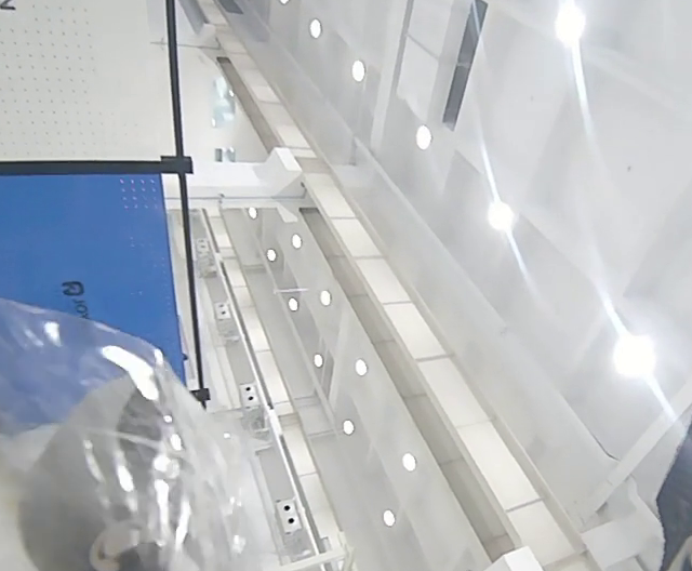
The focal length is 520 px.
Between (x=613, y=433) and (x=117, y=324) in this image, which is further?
(x=613, y=433)

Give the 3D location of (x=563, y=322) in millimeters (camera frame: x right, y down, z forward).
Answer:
(2648, 418, 6065)

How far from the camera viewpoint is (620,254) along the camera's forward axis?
541.5 centimetres

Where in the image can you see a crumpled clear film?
(142, 436)

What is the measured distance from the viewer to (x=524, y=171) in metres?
6.544

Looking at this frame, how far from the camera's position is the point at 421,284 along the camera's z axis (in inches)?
319.10

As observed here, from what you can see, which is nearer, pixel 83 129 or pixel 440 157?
pixel 83 129

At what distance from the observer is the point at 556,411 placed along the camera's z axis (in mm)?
5894

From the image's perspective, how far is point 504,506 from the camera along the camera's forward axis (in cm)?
579.5

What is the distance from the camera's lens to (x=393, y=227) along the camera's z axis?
8.660 meters

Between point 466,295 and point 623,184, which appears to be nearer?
point 623,184

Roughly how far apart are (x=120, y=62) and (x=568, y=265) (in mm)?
5171

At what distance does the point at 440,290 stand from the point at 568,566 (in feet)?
13.765

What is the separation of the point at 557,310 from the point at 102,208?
5209mm

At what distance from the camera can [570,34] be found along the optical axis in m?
5.855

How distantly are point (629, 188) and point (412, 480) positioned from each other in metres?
4.867

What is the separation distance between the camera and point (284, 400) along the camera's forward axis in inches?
365.39

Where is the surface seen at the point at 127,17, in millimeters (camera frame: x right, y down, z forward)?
(-775, -943, 2139)
